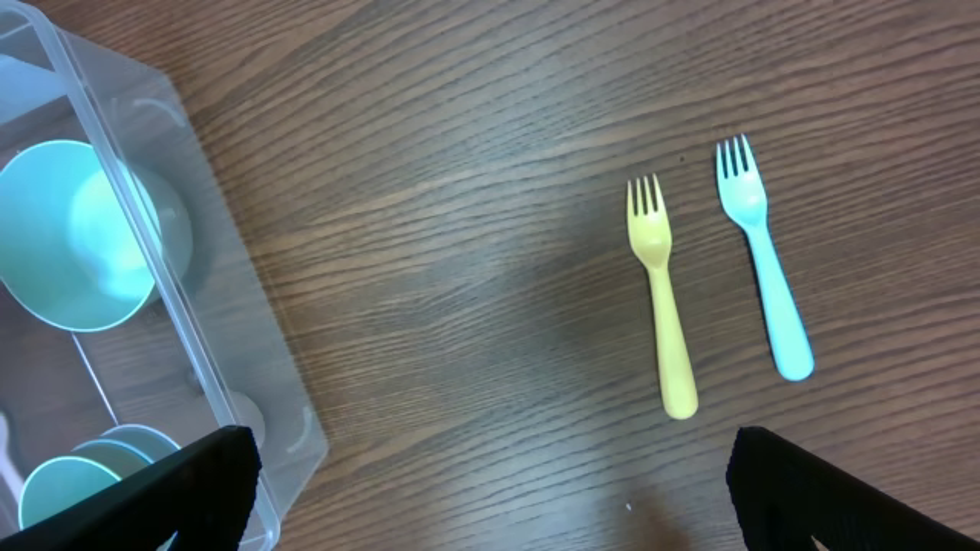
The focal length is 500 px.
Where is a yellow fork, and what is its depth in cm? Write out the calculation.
Pixel: (648, 224)
Endpoints: (638, 179), (686, 416)
Size in the image = √((686 − 638)² + (416 − 179)²) = 242 px
True size ≈ 15.7 cm
Depth = focal length × true size ÷ size in the image = 500 × 15.7 ÷ 242 = 32.4 cm
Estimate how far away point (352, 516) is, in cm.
37.4
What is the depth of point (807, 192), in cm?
30.1
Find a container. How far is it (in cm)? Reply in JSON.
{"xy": [199, 351], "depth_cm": 25.7}
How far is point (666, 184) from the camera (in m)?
0.31
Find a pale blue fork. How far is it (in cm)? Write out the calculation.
Pixel: (740, 181)
Endpoints: (726, 140), (798, 380)
Size in the image = √((798 − 726)² + (380 − 140)²) = 251 px
True size ≈ 15.7 cm
Depth = focal length × true size ÷ size in the image = 500 × 15.7 ÷ 251 = 31.3 cm
